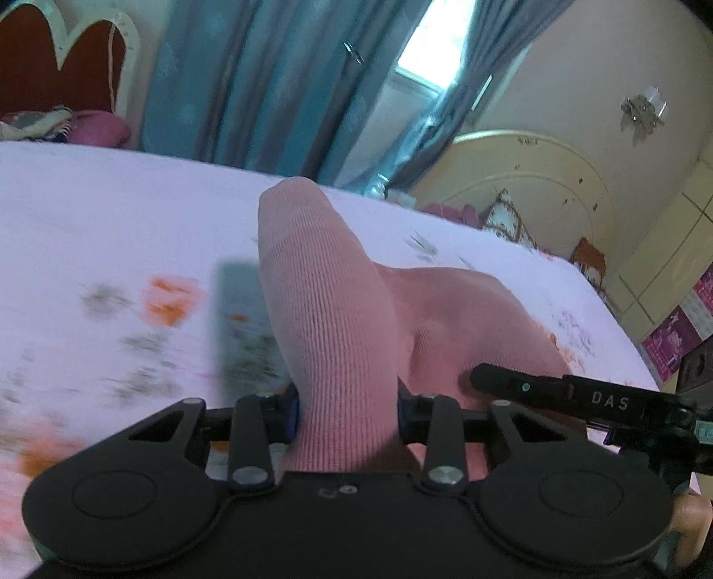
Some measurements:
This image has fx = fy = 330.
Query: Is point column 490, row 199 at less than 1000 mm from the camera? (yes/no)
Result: no
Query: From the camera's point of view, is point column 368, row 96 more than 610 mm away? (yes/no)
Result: yes
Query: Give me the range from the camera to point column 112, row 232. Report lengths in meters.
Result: about 0.27 m
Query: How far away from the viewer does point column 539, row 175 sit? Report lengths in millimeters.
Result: about 1400 mm
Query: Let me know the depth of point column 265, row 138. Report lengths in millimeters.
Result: about 1122 mm
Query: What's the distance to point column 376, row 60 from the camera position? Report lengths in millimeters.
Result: about 930 mm
